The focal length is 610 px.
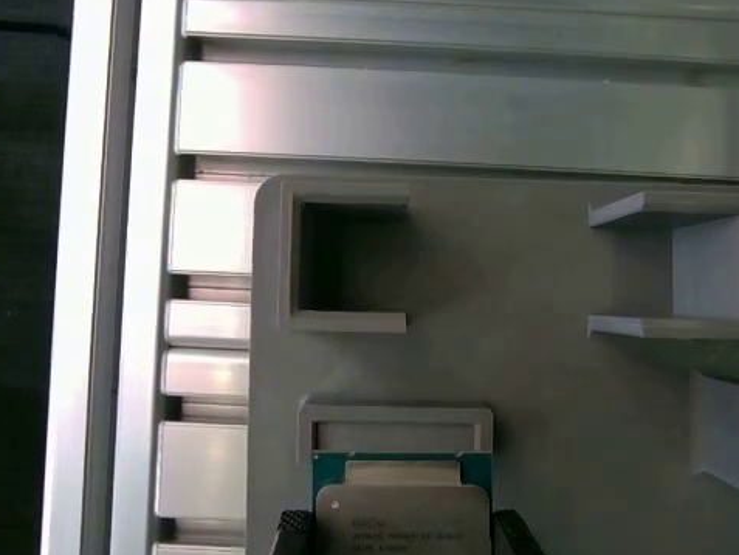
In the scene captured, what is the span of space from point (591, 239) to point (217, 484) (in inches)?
5.69

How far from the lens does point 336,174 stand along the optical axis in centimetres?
20.4

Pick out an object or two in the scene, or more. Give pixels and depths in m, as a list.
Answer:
- grey tray (535, 388): 0.194 m
- cpu (402, 554): 0.138 m

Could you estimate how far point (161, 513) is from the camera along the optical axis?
0.658 ft

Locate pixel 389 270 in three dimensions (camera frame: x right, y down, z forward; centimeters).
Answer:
(0.6, -0.2, 19.5)

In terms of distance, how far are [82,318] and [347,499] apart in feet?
0.373

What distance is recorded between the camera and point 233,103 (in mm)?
203

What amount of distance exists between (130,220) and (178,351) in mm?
46

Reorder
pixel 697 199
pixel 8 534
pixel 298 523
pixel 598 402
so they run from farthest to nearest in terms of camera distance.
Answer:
pixel 8 534 > pixel 598 402 > pixel 697 199 > pixel 298 523

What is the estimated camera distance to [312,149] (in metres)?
0.203

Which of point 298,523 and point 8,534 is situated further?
point 8,534

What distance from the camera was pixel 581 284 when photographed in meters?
0.195

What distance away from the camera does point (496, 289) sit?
195 millimetres

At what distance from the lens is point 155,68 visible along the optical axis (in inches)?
8.02

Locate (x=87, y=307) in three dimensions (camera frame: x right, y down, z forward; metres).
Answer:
(-0.092, 0.010, 0.201)

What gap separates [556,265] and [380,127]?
0.073m

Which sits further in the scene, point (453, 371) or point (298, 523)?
point (453, 371)

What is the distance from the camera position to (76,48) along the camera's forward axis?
0.667 feet
